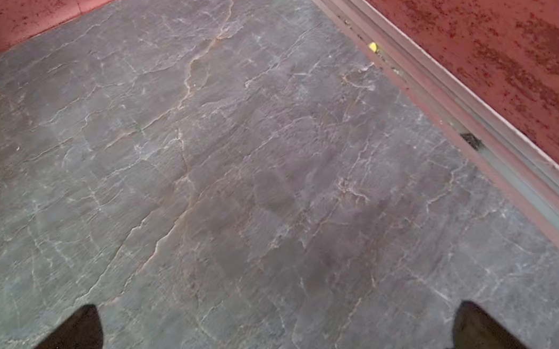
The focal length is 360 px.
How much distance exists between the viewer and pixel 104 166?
275 mm

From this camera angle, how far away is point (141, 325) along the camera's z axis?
218 millimetres

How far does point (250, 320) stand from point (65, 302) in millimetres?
119

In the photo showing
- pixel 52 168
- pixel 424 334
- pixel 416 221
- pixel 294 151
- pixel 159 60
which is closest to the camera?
pixel 424 334

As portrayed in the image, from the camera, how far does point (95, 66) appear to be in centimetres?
33.0

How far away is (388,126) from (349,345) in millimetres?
136

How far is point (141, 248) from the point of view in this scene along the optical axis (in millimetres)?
241

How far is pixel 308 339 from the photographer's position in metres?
0.204

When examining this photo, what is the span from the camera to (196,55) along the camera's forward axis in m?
0.318

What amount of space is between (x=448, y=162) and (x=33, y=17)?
44.7 centimetres

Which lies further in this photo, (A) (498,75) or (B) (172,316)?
(A) (498,75)

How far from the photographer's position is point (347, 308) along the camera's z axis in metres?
0.209

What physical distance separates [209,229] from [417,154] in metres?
0.147

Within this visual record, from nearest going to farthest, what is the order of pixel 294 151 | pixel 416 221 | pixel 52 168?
pixel 416 221 → pixel 294 151 → pixel 52 168

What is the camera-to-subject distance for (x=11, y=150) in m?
0.295

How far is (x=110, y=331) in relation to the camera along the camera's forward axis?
219mm

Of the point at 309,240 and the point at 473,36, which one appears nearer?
the point at 309,240

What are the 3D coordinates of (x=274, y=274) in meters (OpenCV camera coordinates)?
(-0.003, 0.054, 0.222)

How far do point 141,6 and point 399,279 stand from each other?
34.5 centimetres

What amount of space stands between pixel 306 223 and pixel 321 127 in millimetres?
71

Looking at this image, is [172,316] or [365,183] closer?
[172,316]

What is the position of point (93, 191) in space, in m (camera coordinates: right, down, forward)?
(-0.139, 0.010, 0.267)

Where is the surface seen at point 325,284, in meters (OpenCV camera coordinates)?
(0.026, 0.057, 0.216)
